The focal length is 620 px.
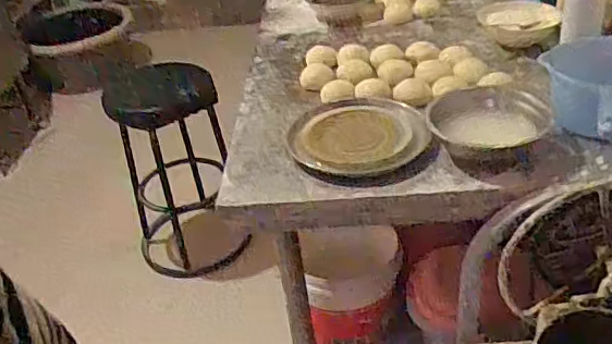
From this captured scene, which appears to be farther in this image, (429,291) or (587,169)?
(429,291)

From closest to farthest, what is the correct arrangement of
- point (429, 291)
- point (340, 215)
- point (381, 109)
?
1. point (340, 215)
2. point (381, 109)
3. point (429, 291)

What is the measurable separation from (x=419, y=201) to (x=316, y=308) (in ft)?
1.619

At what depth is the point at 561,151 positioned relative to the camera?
0.919 m

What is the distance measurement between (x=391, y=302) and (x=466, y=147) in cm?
44.2

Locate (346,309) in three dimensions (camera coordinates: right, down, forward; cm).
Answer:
(8.6, 29.2, 131.4)

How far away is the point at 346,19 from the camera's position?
143.9 cm

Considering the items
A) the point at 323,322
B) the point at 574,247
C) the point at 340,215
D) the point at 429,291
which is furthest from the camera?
the point at 323,322

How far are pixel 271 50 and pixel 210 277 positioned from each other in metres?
0.780

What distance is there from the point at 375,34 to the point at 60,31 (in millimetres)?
1762

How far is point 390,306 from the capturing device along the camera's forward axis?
1280mm

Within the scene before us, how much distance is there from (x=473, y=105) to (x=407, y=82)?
14.1cm

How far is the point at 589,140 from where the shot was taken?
0.981 meters

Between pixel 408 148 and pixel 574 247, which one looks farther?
pixel 408 148

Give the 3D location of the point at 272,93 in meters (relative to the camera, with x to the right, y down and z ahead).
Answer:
(-0.065, -0.155, 1.219)

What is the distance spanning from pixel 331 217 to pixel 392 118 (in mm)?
217

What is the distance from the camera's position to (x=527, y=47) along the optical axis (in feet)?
4.397

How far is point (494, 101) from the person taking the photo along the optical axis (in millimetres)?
1063

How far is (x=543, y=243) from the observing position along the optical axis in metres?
0.880

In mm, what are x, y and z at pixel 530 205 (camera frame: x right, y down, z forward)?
(330, 49, 912)

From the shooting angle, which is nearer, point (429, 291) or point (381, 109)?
point (381, 109)

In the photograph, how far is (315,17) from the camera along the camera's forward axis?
147.0 centimetres

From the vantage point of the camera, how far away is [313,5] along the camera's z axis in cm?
143.4
